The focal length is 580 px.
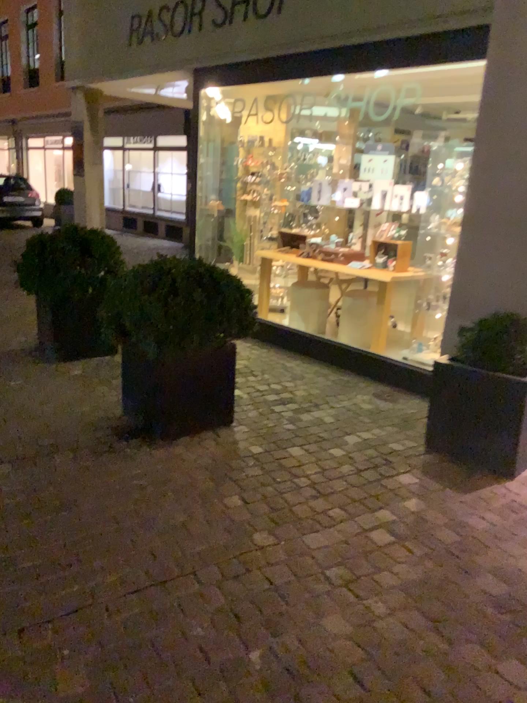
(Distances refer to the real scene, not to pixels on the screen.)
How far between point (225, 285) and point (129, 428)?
0.97 metres

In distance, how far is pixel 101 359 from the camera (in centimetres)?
463

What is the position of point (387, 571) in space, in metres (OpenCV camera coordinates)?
(0.47, 0.86, 2.19)

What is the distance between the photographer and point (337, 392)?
4137mm

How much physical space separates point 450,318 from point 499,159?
3.29ft

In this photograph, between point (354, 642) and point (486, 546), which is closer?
point (354, 642)

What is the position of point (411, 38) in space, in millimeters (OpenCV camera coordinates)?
(975, -1994, 3779)

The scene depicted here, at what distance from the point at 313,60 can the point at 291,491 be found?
10.7ft

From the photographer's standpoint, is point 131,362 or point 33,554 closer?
point 33,554

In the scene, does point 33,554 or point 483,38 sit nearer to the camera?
point 33,554

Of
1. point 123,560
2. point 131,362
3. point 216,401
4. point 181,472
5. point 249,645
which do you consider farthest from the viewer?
point 216,401

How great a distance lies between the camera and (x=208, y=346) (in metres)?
3.11

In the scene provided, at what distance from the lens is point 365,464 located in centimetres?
305

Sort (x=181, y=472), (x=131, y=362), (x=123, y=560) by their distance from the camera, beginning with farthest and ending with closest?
(x=131, y=362)
(x=181, y=472)
(x=123, y=560)

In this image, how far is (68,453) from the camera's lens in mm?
3041

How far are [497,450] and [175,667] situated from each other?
1936 millimetres

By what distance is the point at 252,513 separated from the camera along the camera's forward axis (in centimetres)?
256

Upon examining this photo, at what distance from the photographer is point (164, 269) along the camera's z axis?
311 centimetres

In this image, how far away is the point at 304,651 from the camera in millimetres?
1796

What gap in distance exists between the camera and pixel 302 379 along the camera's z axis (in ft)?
14.4

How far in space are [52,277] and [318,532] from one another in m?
2.91

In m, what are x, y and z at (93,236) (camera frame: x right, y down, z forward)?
(-1.30, -0.83, 4.46)

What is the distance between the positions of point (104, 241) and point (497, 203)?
9.30 ft
